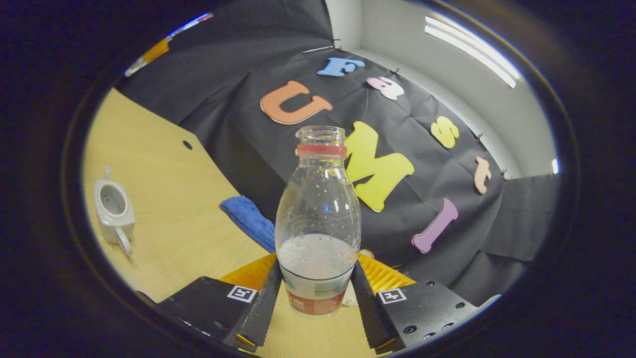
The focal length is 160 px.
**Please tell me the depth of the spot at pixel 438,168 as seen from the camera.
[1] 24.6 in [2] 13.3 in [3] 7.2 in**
[1] 24.6 in

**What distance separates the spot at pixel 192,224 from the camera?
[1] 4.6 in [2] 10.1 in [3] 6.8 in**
[2] 10.1 in

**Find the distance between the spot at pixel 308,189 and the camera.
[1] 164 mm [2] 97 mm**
[2] 97 mm

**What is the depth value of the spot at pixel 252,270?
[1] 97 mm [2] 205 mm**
[1] 97 mm

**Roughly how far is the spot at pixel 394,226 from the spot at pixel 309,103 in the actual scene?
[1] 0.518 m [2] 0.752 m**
[2] 0.752 m

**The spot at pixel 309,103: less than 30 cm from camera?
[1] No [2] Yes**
[1] No

